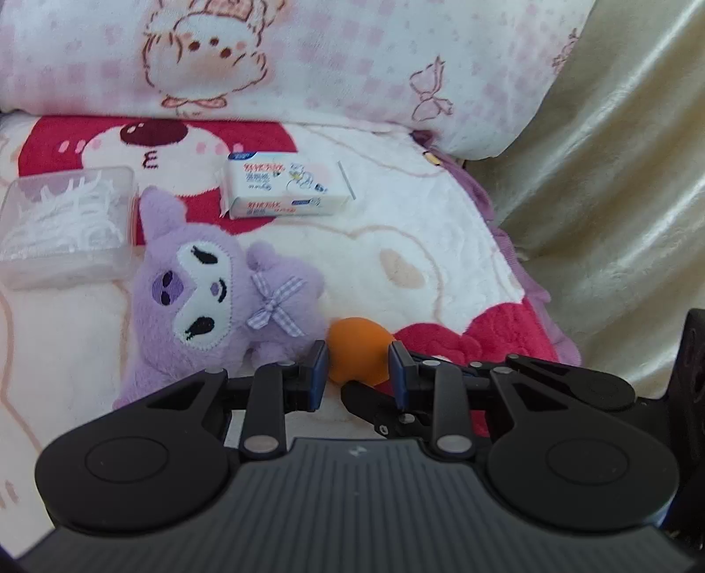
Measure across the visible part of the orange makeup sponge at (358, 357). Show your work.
Real size: about 3.1 cm
Edges: (357, 380), (362, 317)
Size in pixels = sqrt((362 - 357)^2 + (380 - 317)^2) = 63 px
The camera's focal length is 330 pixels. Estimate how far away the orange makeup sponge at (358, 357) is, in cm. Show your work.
Distance from the camera = focal length * real size / size in pixels = 330 * 3.1 / 63 = 16.2 cm
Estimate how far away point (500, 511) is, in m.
0.040
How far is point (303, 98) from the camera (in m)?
0.250
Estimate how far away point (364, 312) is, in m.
0.205
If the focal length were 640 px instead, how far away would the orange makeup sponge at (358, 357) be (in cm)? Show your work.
Distance from the camera = focal length * real size / size in pixels = 640 * 3.1 / 63 = 31.5 cm
